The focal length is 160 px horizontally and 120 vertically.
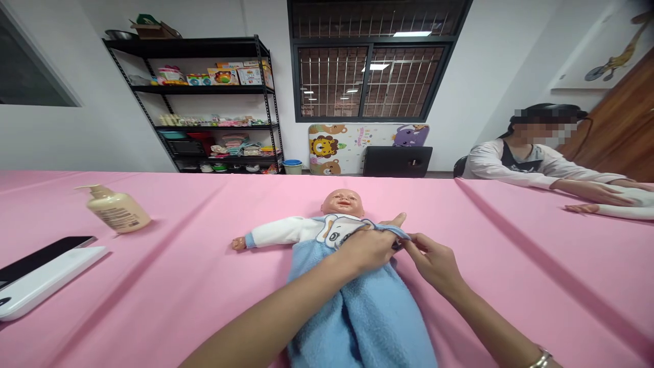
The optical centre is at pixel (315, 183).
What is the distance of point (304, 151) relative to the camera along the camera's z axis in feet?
7.504

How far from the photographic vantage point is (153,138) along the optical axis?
2.116 m

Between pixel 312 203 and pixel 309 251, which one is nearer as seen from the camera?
pixel 309 251

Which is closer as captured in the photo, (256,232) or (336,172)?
(256,232)

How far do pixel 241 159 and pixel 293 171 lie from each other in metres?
0.784

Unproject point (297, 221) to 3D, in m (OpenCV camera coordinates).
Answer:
(-0.044, 0.122, 0.393)

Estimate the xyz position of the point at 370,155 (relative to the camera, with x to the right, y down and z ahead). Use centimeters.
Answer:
(79.0, -54.0, 238.7)

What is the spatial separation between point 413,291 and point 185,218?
1.971ft

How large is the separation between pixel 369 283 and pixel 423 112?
8.943 ft

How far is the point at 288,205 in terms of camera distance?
52.9 cm

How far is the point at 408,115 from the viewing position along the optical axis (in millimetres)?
2293

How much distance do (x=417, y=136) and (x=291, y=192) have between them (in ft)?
7.922

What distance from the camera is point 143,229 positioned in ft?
1.494

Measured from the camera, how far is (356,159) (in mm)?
2367

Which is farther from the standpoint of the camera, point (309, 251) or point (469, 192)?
point (469, 192)

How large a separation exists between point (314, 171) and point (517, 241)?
2.109m

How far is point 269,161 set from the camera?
2245 millimetres

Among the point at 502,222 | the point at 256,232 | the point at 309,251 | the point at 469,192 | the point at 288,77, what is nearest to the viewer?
the point at 309,251

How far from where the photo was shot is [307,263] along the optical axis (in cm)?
27.5

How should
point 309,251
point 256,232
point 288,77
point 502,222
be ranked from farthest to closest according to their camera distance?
point 288,77, point 502,222, point 256,232, point 309,251

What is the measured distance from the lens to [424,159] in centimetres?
241.5

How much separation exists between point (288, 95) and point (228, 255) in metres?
2.288

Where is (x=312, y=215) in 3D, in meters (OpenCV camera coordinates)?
(-0.012, 0.124, 0.481)
